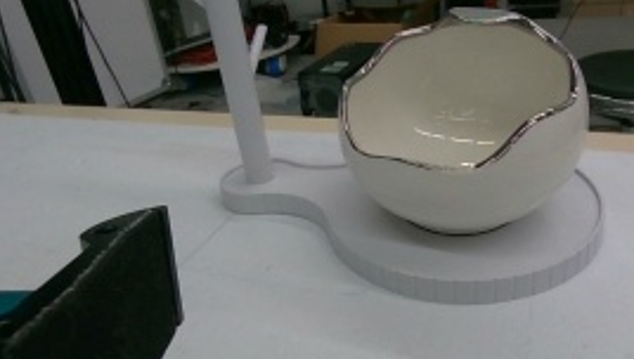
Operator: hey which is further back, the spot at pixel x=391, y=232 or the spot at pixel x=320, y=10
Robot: the spot at pixel x=320, y=10
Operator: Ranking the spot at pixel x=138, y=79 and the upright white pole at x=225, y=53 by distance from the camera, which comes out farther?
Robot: the spot at pixel x=138, y=79
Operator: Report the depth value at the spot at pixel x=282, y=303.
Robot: 272 mm
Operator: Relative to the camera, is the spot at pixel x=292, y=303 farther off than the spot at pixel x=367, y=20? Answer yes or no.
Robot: no
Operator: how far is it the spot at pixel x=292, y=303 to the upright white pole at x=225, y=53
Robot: 162 mm
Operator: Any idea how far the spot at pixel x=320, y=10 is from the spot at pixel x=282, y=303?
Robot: 3232 mm
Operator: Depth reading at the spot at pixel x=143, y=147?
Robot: 493 mm
